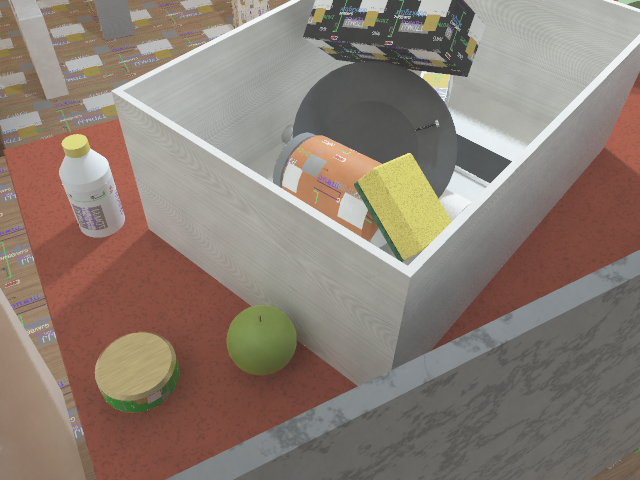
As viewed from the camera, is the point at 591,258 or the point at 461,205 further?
the point at 591,258

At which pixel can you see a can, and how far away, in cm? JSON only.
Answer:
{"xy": [137, 372], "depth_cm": 63.4}

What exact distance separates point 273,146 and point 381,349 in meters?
0.455

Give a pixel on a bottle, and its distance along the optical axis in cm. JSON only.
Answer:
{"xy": [90, 188], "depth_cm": 74.9}

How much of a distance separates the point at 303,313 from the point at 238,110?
1.077 feet

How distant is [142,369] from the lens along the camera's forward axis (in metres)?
0.637

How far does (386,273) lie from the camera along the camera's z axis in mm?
510

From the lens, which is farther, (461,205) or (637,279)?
(461,205)

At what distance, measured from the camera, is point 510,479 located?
0.850m

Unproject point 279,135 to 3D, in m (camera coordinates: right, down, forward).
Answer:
(-0.063, -0.163, 0.939)

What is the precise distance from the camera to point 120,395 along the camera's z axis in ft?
2.022

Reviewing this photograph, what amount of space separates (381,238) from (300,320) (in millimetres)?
129

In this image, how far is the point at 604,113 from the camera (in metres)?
0.814

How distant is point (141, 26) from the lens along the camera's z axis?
258.2cm

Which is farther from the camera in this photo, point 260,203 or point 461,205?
point 461,205

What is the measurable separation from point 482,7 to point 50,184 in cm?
72.2

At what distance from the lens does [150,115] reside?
63.3 centimetres

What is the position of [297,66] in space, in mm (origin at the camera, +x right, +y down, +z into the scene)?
(-33, -256, 887)

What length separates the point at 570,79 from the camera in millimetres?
933
